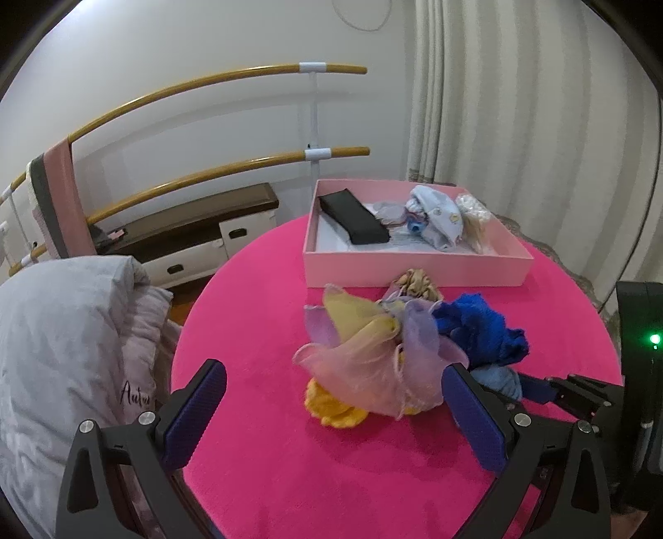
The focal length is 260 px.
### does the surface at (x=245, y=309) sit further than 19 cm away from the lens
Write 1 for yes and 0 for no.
1

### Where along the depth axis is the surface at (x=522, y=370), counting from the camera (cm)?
around 23.0 cm

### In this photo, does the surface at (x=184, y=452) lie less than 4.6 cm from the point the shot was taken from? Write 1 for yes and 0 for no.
0

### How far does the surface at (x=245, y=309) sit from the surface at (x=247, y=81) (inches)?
around 57.1 in

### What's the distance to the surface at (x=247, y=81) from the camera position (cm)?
around 106.8 cm

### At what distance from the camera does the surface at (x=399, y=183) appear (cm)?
around 51.1 cm

